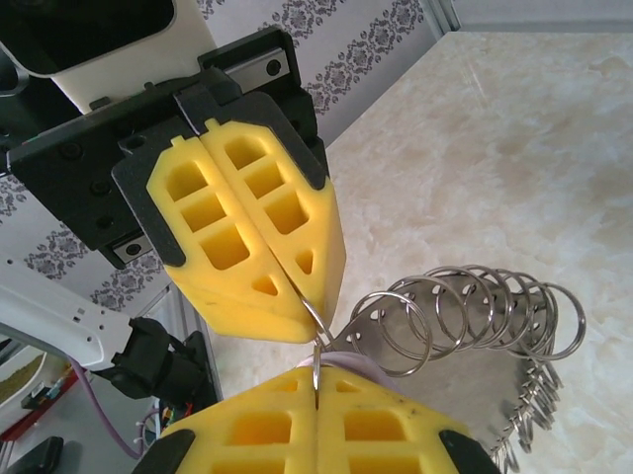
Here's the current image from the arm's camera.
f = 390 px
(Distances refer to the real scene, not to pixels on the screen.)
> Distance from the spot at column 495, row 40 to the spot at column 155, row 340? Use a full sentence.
The spot at column 155, row 340 and the spot at column 495, row 40 are 0.707 m apart.
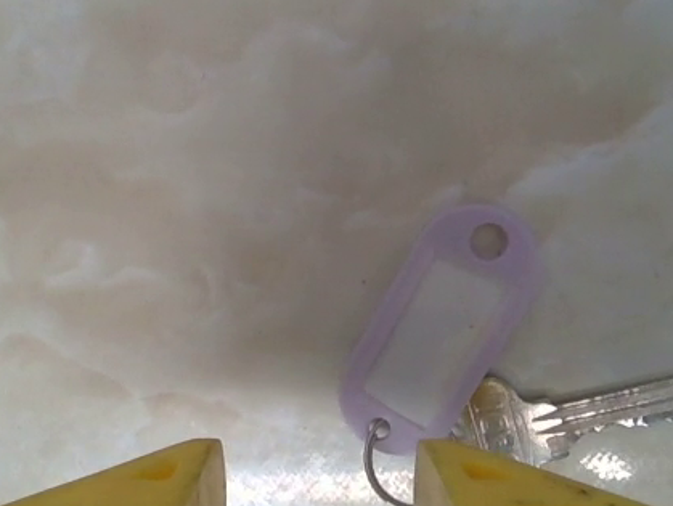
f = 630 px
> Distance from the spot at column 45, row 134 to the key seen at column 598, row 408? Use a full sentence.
The key seen at column 598, row 408 and the spot at column 45, row 134 are 0.114 m apart.
